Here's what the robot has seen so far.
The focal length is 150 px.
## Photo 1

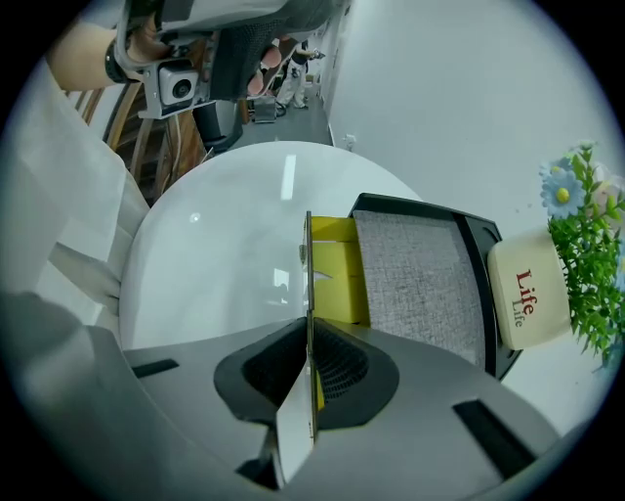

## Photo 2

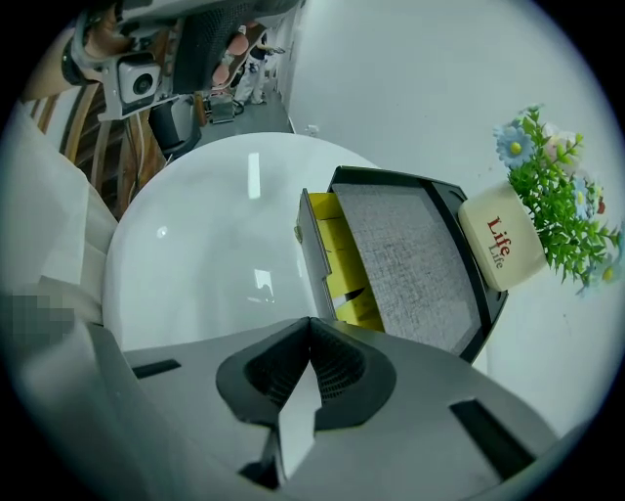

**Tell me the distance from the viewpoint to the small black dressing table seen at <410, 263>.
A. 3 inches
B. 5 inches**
B

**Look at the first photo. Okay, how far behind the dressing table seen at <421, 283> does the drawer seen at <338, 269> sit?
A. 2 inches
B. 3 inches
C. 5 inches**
A

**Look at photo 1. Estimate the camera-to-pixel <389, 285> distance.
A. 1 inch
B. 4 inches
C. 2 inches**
B

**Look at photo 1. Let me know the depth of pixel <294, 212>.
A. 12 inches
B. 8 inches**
B

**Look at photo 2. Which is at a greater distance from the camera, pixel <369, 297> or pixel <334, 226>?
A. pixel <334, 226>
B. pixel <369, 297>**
A

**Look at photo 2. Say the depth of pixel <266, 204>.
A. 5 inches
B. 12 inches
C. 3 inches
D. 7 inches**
D

